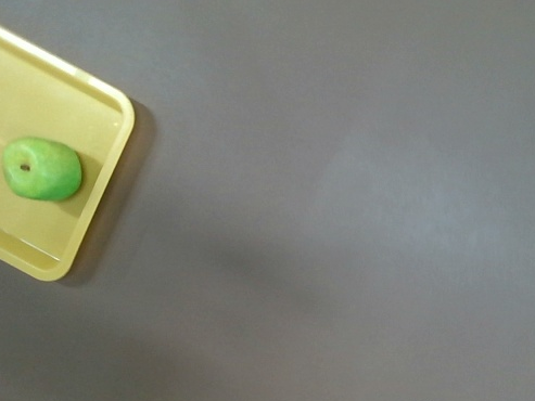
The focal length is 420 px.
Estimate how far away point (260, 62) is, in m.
0.515
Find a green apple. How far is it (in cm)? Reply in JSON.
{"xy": [41, 167], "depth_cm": 47.7}
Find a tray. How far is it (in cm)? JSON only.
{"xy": [24, 91], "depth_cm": 53.7}
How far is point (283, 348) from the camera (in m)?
0.553
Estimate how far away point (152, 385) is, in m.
0.574
